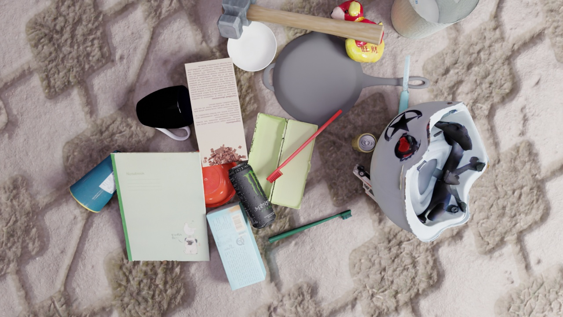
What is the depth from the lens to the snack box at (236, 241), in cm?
86.2
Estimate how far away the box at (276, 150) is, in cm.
86.6
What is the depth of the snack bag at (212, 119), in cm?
83.3
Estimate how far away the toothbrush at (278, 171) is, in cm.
84.4
